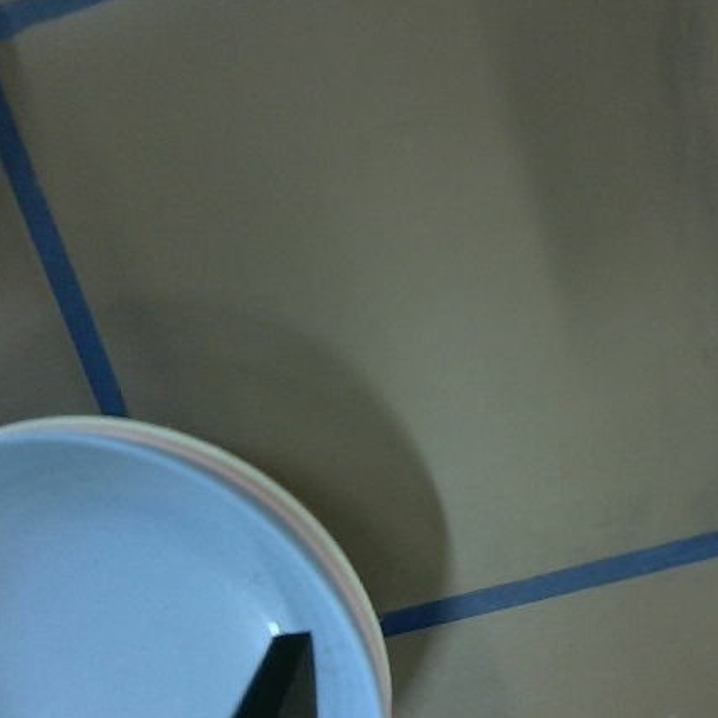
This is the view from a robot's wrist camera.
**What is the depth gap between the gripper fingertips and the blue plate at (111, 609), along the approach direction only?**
approx. 12.7 cm

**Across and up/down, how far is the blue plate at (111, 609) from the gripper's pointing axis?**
left 14.5 cm / down 4.6 cm

